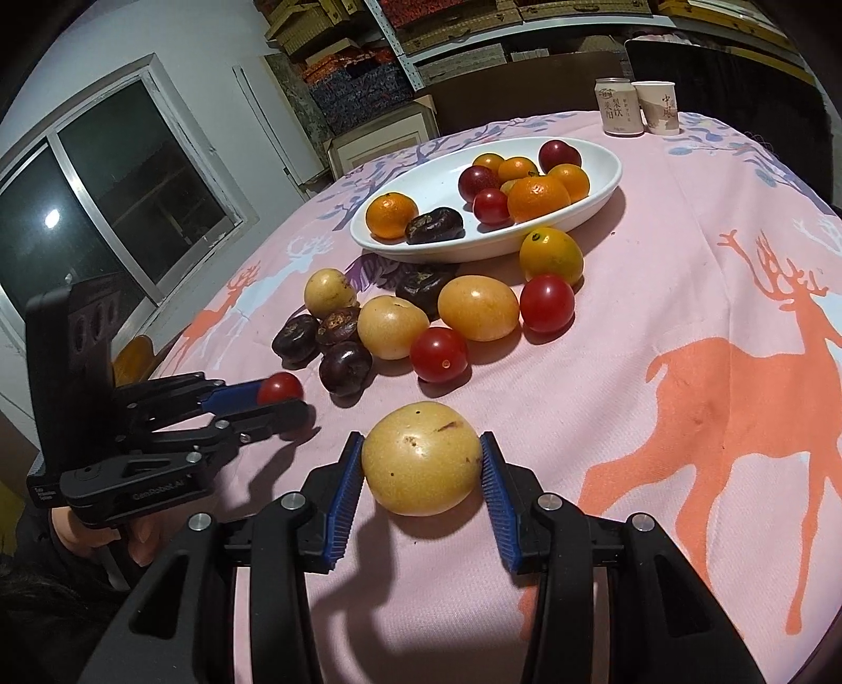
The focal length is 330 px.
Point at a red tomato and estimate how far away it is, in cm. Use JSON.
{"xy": [440, 350], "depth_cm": 15.1}
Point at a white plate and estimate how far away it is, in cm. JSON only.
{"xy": [431, 183], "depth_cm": 34.8}
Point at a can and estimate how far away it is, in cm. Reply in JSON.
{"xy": [627, 122], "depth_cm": 29.5}
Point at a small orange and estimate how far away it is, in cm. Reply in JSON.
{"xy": [390, 212], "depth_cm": 25.7}
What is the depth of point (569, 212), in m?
0.17
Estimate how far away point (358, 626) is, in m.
0.10
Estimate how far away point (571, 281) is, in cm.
16.3
